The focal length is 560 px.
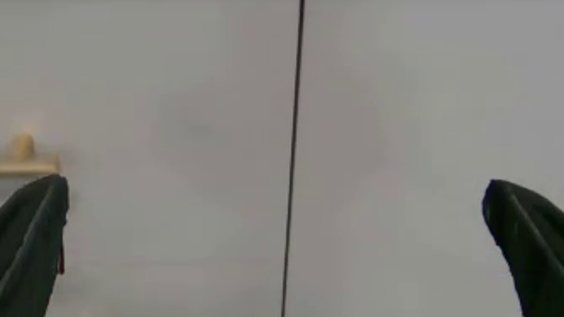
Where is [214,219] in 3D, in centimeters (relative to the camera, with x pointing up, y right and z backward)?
(-4.1, -4.6, -36.7)

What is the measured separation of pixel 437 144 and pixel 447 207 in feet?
0.195

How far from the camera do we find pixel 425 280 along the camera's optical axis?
0.435 m

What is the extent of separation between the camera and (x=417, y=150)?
34.2 cm

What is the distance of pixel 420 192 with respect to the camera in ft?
1.206

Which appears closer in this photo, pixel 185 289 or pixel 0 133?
pixel 0 133

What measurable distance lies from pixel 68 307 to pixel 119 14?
0.844 feet

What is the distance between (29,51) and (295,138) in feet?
0.496

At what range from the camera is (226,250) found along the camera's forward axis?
0.388 metres

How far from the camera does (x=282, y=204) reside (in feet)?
1.191

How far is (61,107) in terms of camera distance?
296mm

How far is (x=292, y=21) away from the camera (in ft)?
0.906

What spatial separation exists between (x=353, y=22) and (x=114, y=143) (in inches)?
5.81

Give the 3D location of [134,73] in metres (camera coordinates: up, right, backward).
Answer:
(0.044, -0.078, -0.287)

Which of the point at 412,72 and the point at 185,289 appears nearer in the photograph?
the point at 412,72

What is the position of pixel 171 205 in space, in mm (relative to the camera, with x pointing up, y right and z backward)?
(-31, -73, -354)

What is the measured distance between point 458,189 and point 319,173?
3.70 inches

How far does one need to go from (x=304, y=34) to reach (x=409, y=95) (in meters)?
0.072

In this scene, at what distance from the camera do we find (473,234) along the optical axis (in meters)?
0.401

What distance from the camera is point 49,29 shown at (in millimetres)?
265
